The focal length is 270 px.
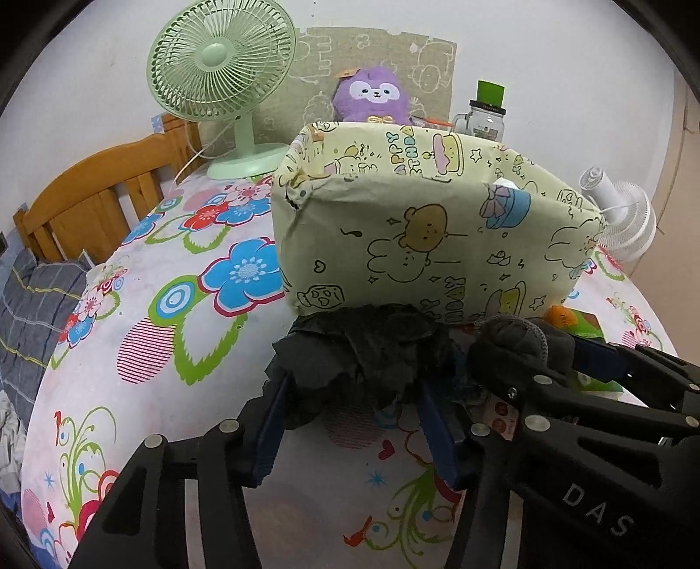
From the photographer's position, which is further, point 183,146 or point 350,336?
point 183,146

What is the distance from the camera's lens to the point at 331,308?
140 mm

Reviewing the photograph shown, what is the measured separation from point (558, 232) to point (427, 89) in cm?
53.2

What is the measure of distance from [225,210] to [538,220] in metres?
0.316

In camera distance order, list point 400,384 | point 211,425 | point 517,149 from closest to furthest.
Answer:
point 400,384 → point 211,425 → point 517,149

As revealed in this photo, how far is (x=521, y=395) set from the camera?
7.5 cm

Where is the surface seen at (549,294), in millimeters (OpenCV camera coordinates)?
(135, -8, 149)

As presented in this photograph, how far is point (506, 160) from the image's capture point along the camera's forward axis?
0.198 meters

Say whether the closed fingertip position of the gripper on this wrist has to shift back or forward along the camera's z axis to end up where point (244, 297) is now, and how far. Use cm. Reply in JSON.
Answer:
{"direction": "forward", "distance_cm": 5.6}

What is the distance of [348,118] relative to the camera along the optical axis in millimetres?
386

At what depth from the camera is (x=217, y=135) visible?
1.469ft

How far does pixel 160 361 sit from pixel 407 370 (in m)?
0.158

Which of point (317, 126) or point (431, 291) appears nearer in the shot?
point (431, 291)

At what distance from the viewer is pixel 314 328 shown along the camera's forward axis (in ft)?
0.391

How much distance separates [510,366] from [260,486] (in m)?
0.123

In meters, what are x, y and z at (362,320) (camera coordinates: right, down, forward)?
(0.005, 0.007, 0.122)

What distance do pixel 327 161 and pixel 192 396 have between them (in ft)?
0.696

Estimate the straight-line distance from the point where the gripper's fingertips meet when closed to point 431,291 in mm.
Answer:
60

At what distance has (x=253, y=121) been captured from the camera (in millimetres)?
450

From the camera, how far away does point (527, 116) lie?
1.464 feet

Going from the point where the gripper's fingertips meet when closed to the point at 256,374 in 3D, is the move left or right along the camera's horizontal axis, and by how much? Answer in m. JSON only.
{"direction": "left", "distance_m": 0.056}

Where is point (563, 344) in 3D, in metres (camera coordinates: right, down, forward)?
(0.111, 0.020, 0.109)

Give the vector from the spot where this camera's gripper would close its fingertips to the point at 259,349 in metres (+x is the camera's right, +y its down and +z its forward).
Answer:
(-0.057, -0.008, 0.026)

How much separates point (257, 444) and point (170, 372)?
4.54 inches

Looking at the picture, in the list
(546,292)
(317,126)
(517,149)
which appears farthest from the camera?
(517,149)

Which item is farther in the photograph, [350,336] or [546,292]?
[546,292]

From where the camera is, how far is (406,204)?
0.316 ft
